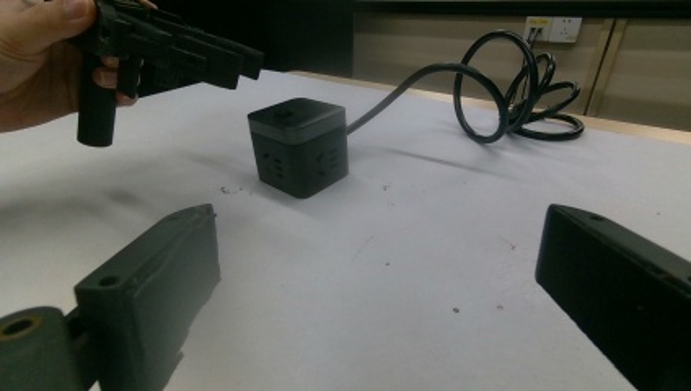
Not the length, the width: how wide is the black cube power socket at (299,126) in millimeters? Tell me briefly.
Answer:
73 mm
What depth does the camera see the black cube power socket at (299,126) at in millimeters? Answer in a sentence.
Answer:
I'd say 242 mm.
